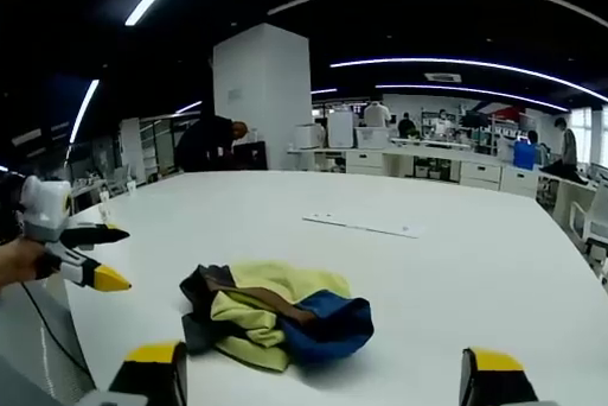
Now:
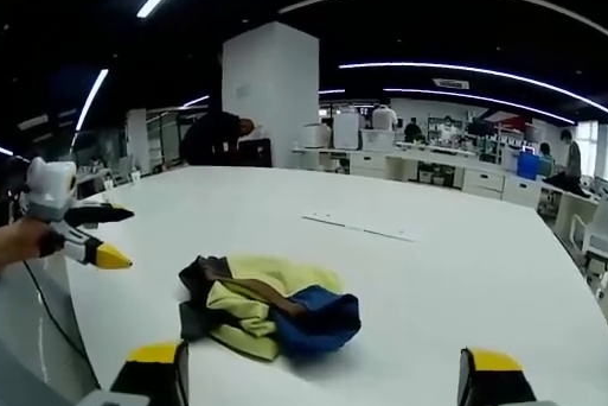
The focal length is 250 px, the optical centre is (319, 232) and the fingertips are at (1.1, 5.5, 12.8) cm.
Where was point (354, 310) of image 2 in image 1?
[366, 314]
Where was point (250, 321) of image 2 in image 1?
[258, 331]
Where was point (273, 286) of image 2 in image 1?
[279, 294]
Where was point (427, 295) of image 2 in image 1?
[435, 292]
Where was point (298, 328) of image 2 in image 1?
[307, 335]
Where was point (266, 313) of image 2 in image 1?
[273, 323]
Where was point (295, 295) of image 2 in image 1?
[303, 301]
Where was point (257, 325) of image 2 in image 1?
[265, 336]
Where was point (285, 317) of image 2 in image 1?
[293, 325]
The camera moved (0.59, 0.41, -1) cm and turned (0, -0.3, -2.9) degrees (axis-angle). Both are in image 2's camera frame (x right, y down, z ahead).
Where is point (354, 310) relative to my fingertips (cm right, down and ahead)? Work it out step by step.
Match in image 1: (366, 314)
Lens distortion: small
Without the rotation = (366, 314) rotated by (0, 0.3, 2.9) degrees = (363, 316)
Disparity in x = 363 - 354 = 9 px, too small to triangulate
Depth by eye ≈ 25.1 cm
Right of the camera ≈ 3.7 cm
Down from the camera ≈ 8.1 cm
Offset = (right, down, depth) - fingertips = (3.7, 8.1, 25.1) - (1.1, 5.5, 12.8) = (2.6, 2.6, 12.3) cm
Is that point where the fingertips would close? no
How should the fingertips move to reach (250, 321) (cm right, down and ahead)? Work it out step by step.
Match in image 1: (258, 331)
Lens distortion: small
Without the rotation = (258, 331) rotated by (0, 0.3, 2.9) degrees = (254, 328)
Disparity in y = 328 - 321 = 7 px, too small to triangulate
Depth by eye ≈ 25.8 cm
Right of the camera ≈ -7.7 cm
Down from the camera ≈ 9.8 cm
Offset = (right, down, depth) - fingertips = (-7.7, 9.8, 25.8) - (1.1, 5.5, 12.8) = (-8.8, 4.3, 13.0) cm
Is that point where the fingertips would close? no
